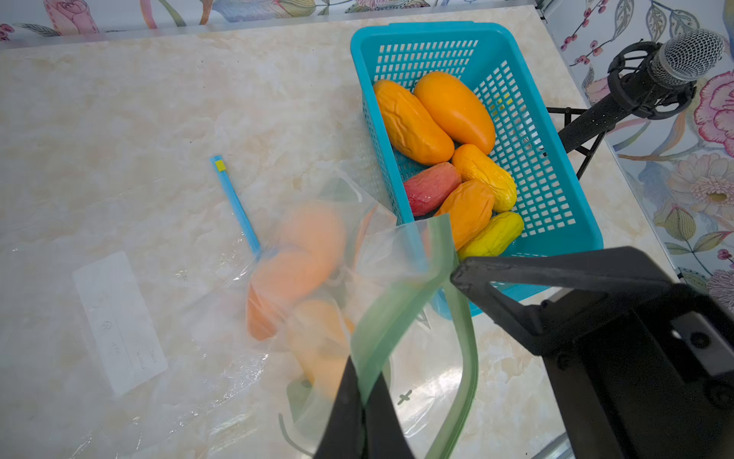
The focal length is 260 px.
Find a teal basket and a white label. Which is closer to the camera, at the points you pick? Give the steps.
Teal basket: at (470, 50), depth ≈ 40.0 cm
White label: at (131, 352), depth ≈ 27.9 cm
Depths: 27.9 < 40.0
Closer: white label
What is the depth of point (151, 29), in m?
0.38
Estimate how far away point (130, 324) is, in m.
0.28
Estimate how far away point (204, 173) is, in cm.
33.8
